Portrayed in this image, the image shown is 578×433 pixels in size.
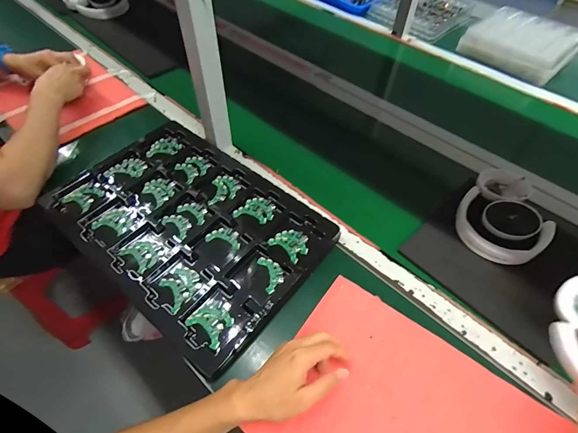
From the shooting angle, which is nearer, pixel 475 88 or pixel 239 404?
pixel 239 404

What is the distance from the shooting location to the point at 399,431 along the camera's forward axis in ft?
1.338

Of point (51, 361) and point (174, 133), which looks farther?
point (51, 361)

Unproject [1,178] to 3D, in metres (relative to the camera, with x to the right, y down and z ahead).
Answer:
(-0.563, -0.074, 0.640)

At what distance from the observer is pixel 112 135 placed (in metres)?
0.751

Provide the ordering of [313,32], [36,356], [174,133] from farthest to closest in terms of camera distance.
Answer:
[313,32], [36,356], [174,133]

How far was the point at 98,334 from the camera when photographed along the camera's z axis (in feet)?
4.028

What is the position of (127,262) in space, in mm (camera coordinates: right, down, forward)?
(-264, 75, 532)

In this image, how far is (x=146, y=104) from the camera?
0.809 m

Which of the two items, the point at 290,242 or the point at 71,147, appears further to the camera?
the point at 71,147

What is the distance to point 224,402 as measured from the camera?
15.23 inches

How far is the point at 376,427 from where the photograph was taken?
1.350 ft

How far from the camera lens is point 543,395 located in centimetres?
43.8

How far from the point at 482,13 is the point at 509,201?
2.814ft

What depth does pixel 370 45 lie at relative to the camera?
1095mm

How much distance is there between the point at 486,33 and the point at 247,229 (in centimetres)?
92.4

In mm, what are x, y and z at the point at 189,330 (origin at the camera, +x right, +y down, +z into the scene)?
(-141, 162, 464)

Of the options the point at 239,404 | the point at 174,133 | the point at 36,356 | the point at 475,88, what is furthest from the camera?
the point at 36,356

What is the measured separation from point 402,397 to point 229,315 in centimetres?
25.9

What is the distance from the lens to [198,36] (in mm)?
504

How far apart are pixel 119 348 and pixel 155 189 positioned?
981 mm

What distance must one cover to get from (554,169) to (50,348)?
1.877 meters

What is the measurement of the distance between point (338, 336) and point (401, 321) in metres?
0.098
